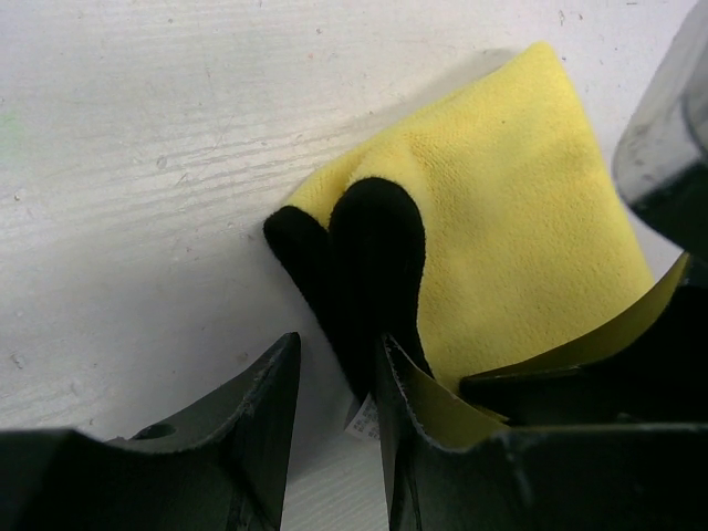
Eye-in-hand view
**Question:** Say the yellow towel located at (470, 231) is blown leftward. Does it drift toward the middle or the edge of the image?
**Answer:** The middle

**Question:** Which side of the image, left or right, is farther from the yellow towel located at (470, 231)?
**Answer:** Left

